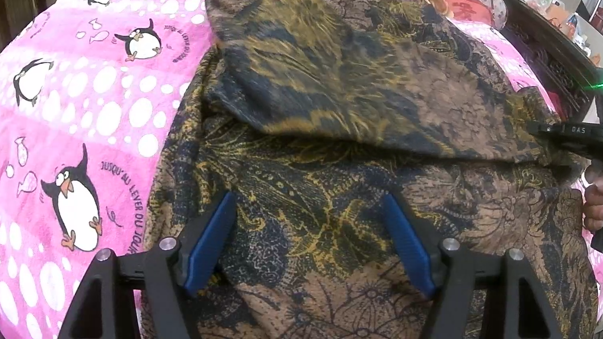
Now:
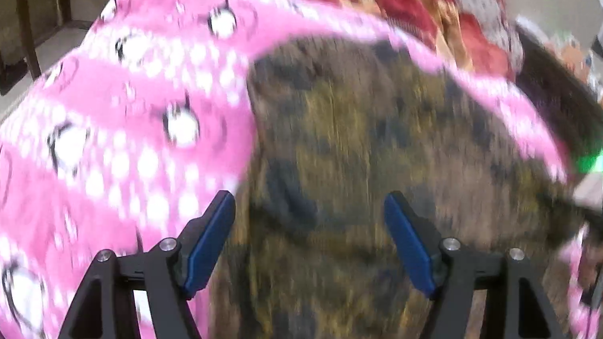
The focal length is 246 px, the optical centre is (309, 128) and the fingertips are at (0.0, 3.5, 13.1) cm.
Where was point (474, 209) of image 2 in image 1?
[466, 123]
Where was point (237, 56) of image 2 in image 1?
out of view
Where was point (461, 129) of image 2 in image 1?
[442, 46]
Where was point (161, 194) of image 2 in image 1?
[115, 105]
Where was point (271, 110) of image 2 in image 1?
[224, 14]
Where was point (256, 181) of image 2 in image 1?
[211, 74]
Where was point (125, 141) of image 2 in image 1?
[86, 65]
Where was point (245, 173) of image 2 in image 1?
[198, 72]
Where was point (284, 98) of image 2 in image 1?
[241, 4]
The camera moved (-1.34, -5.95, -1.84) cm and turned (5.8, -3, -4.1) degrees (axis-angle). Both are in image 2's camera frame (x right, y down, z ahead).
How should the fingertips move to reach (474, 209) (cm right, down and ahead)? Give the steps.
Same point in image 1: (466, 123)
Lens distortion: too large to triangulate
Estimated depth ≈ 21.0 cm
Right of the camera ≈ 17.7 cm
Down from the camera ≈ 8.7 cm
Offset = (right, down, depth) - fingertips = (17.7, 8.7, 21.0) - (0.0, 3.5, 13.1) = (17.7, 5.2, 7.9) cm
Would closing now pinch that exact spot? no
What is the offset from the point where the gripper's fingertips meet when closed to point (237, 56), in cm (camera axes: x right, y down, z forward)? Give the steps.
Same point in image 1: out of view, so can't triangulate
Estimated depth ≈ 24.8 cm
Right of the camera ≈ -7.8 cm
Down from the camera ≈ -7.7 cm
Offset = (right, down, depth) - fingertips = (-7.8, -7.7, 24.8) - (0.0, 3.5, 13.1) = (-7.8, -11.2, 11.7) cm
Would closing now pinch that exact spot? no
